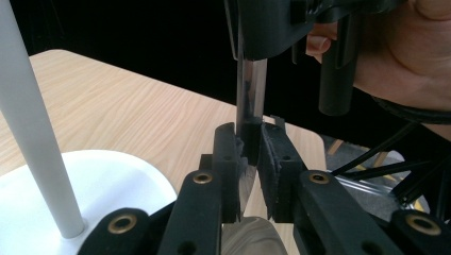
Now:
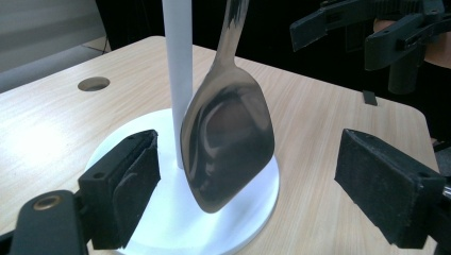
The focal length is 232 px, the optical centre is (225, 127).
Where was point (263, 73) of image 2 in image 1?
[179, 101]
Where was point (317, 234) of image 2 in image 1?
out of view
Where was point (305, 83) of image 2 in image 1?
[222, 110]
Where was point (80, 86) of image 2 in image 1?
out of view
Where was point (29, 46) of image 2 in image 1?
out of view
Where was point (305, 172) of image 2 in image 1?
hidden
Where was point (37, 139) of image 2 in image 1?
out of view
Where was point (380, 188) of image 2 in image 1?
on the gripper
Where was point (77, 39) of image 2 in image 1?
out of view
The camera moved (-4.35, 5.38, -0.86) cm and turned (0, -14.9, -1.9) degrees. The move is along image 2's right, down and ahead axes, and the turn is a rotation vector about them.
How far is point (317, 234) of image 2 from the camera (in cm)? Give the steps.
Match in image 1: out of view, so can't triangulate
Depth ≈ 22.0 cm
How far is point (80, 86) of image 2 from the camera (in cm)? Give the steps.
Match in image 1: out of view, so can't triangulate
Depth ≈ 39.4 cm
